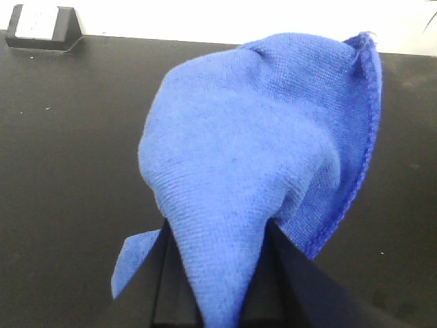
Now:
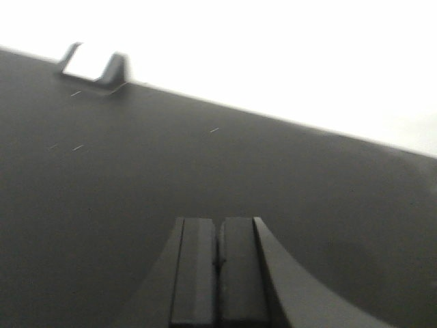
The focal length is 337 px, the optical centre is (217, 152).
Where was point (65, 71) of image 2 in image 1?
[16, 36]
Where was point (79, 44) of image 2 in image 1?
[20, 6]
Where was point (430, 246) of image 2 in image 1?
[412, 133]
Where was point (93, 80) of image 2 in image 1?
[48, 39]
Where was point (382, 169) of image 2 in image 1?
hidden
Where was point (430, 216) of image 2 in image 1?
[409, 107]
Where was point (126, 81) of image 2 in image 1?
[83, 34]
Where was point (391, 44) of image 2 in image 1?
out of view
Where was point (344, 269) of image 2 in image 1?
hidden
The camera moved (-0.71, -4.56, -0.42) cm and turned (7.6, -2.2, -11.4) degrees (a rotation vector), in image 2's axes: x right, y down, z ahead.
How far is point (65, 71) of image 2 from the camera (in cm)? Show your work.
Same point in image 1: (16, 36)
Lens distortion: small
Corrected for the turn = (16, 36) rotated by (-7.6, 2.2, 11.4) degrees = (62, 52)
Shift in y = 52 − 71 = -19 px
Pixels from centre = 52 − 152 = -100 px
Depth = (focal length × move down − pixels from centre × move ahead) ÷ shift = (337 × (-4.56) − (-100) × (-0.42)) ÷ (-19) = (-1536.72 − 42) ÷ (-19) = -1578.72 ÷ (-19) = 83.1 cm
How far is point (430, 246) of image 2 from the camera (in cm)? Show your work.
Same point in image 1: (412, 133)
Lens distortion: small
Corrected for the turn = (412, 133) rotated by (-7.6, 2.2, 11.4) degrees = (427, 219)
Shift in y = 219 − 246 = -27 px
Pixels from centre = 219 − 152 = 67 px
Depth = (focal length × move down − pixels from centre × move ahead) ÷ shift = (337 × (-4.56) − 67 × (-0.42)) ÷ (-27) = (-1536.72 − (-28.14)) ÷ (-27) = -1508.58 ÷ (-27) = 55.9 cm
